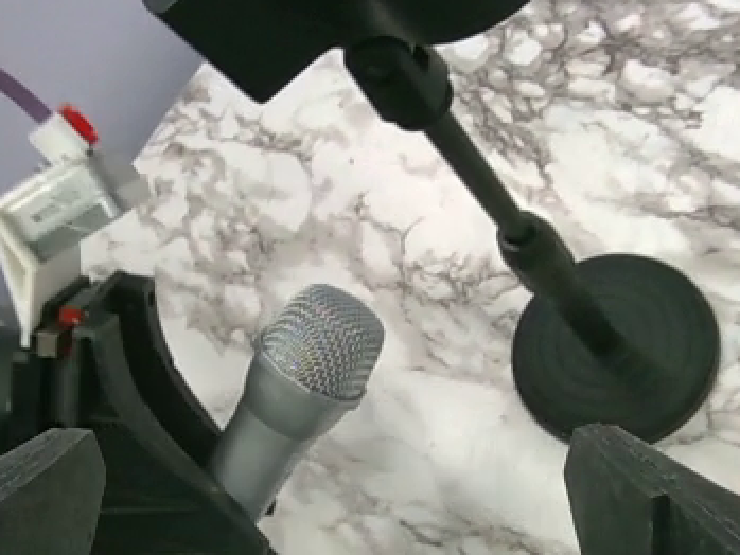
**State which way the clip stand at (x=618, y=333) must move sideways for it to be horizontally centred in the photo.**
left

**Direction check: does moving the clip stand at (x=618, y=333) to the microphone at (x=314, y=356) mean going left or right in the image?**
left

